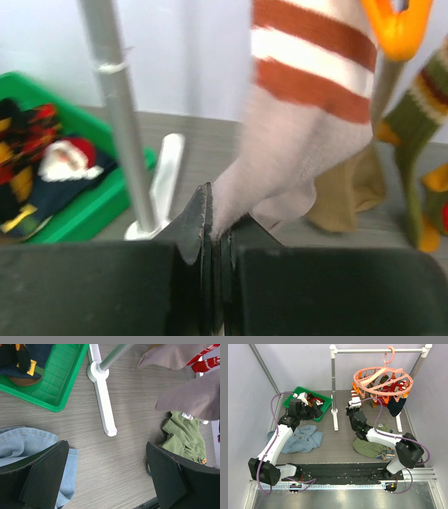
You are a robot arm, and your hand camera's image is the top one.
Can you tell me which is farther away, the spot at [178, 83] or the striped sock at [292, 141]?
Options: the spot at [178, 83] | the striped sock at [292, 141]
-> the spot at [178, 83]
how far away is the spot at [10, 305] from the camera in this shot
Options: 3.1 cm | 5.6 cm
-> 3.1 cm
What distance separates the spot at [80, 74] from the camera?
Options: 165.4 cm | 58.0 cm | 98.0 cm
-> 58.0 cm
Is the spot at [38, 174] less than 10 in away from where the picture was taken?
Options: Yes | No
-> No
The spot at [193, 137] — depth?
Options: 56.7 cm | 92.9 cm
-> 56.7 cm
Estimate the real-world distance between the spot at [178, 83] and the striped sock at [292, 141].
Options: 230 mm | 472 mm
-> 472 mm
